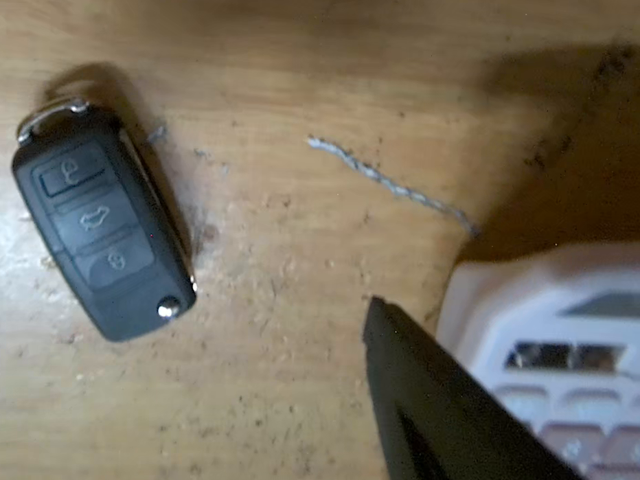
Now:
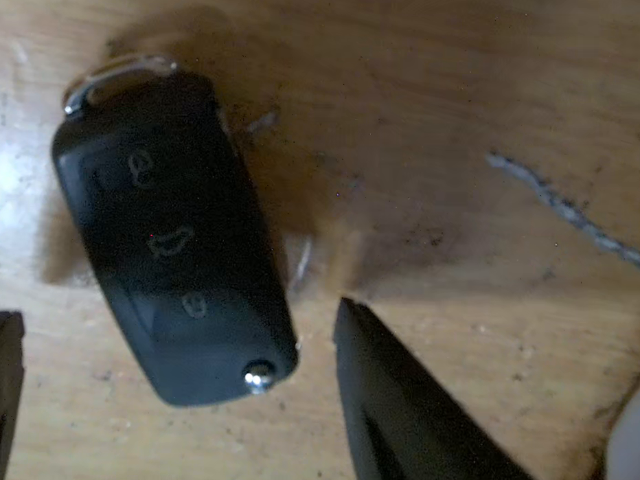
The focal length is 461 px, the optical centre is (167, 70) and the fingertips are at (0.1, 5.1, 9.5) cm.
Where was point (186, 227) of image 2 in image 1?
[104, 207]
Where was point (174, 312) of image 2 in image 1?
[103, 267]
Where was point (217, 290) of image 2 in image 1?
[131, 249]
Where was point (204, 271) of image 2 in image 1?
[120, 236]
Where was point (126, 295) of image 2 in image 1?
[70, 261]
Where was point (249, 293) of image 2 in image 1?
[153, 248]
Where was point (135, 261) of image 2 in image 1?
[74, 236]
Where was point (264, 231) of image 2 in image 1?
[164, 207]
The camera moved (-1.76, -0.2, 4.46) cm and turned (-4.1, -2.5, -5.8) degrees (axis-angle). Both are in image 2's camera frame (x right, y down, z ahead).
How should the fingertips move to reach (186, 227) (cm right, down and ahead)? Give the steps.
In image 1: (104, 207)
Lens distortion: small
Without the rotation = (104, 207) rotated by (4.1, 2.5, 5.8) degrees = (114, 165)
Parallax in x = 114 - 186 = -72 px
Pixels from centre = 114 - 167 = -53 px
Depth = (focal length · move right - pixels from centre · move ahead) / parallax = (461 · (-1.76) - (-53) · 4.46) / (-72) = (-811.36 - (-236.38)) / (-72) = -574.98 / (-72) = 8.0 cm
Right of the camera ≈ 0.3 cm
Down from the camera ≈ 2.5 cm
From the fingertips = (right, down, depth) - fingertips = (0.3, 2.5, 8.0) - (0.1, 5.1, 9.5) = (0.2, -2.6, -1.5) cm
Between the fingers? no
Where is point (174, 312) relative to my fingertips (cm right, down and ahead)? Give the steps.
In image 1: (103, 267)
Lens distortion: small
Without the rotation = (103, 267) rotated by (4.1, 2.5, 5.8) degrees = (108, 222)
Parallax in y = 222 - 312 = -90 px
Pixels from centre = 222 - 70 = 152 px
Depth = (focal length · move down - pixels from centre · move ahead) / parallax = (461 · (-0.2) - 152 · 4.46) / (-90) = (-92.2 - 677.92) / (-90) = -770.12 / (-90) = 8.6 cm
Right of the camera ≈ 0.1 cm
Down from the camera ≈ 4.2 cm
From the fingertips = (right, down, depth) - fingertips = (0.1, 4.2, 8.6) - (0.1, 5.1, 9.5) = (0.0, -0.9, -0.9) cm
Between the fingers? maybe
